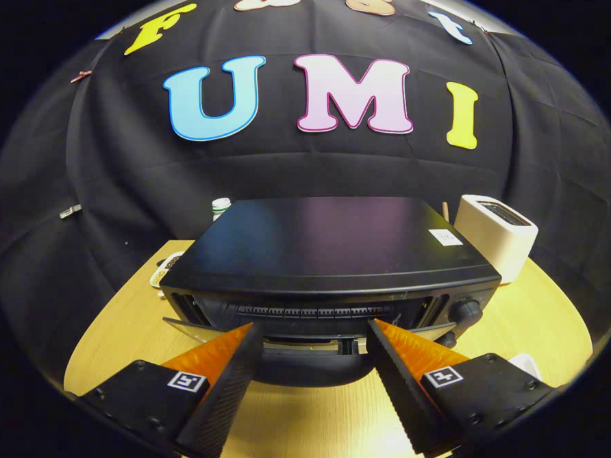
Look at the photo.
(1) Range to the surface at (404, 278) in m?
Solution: 0.16 meters
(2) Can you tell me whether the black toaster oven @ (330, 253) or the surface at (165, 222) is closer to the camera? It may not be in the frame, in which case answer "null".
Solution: the black toaster oven @ (330, 253)
